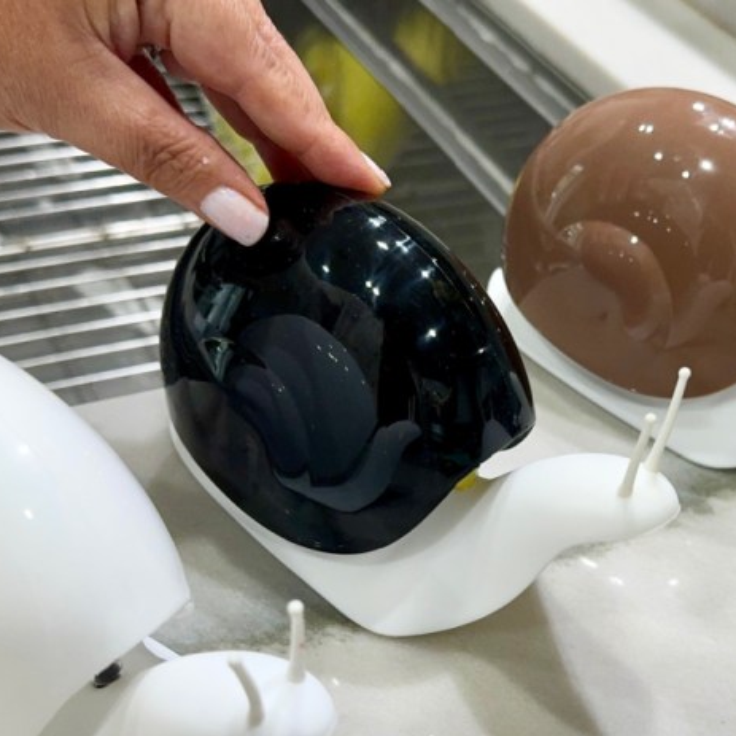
Tell me how far it is between the glossy brown shell located at 670,239 and the black snail soap dispenser located at 375,417.
=> About 12.5 centimetres
How wide does the black snail soap dispenser located at 375,417 measure?
=> About 9.5 centimetres
